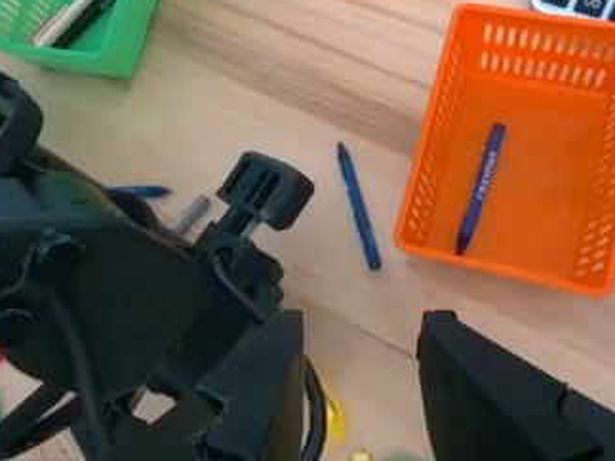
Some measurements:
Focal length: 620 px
Input: From the fingertips, how far forward (along the gripper axis) is the orange bin @ (526,149)?
A: 285 mm
B: 151 mm
Output: A
Input: I need to line up with the orange bin @ (526,149). How far sideways?
A: left by 125 mm
B: right by 125 mm
Output: B
